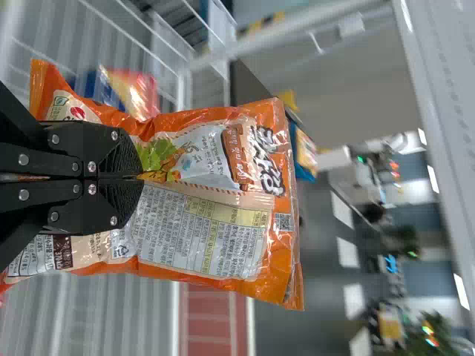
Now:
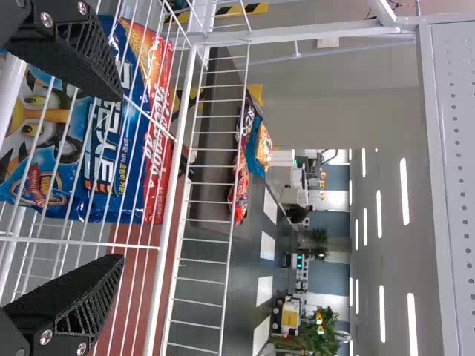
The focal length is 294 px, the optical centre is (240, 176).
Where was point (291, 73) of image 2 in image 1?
[319, 70]
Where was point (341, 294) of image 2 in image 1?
[447, 294]
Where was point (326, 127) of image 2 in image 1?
[373, 115]
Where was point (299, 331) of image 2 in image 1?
[406, 343]
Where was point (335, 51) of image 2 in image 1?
[360, 36]
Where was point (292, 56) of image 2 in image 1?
[316, 54]
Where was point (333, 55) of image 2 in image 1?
[359, 40]
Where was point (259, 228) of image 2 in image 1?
[333, 235]
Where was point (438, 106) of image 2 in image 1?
[422, 62]
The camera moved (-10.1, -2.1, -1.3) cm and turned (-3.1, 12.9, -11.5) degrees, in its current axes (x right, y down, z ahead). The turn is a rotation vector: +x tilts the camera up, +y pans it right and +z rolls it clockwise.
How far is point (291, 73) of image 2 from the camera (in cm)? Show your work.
Match in image 1: (319, 70)
Lens distortion: small
With the camera's turn undone = (319, 70) rotated by (3.1, -12.9, 11.5) degrees = (273, 68)
Parallax in x = 273 - 291 = -18 px
Pixels from centre = 273 - 240 = 33 px
Depth = (focal length * move right - pixels from centre * move ahead) / parallax = (294 * (-10.1) - 33 * (-1.3)) / (-18) = (-2969.4 - (-42.9)) / (-18) = -2926.5 / (-18) = 162.6 cm
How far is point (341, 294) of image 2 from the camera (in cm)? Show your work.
Match in image 1: (447, 294)
Lens distortion: small
With the camera's turn undone = (447, 294) rotated by (3.1, -12.9, 11.5) degrees = (336, 292)
Parallax in x = 336 - 341 = -5 px, too small to triangulate
Depth ≈ 855.6 cm
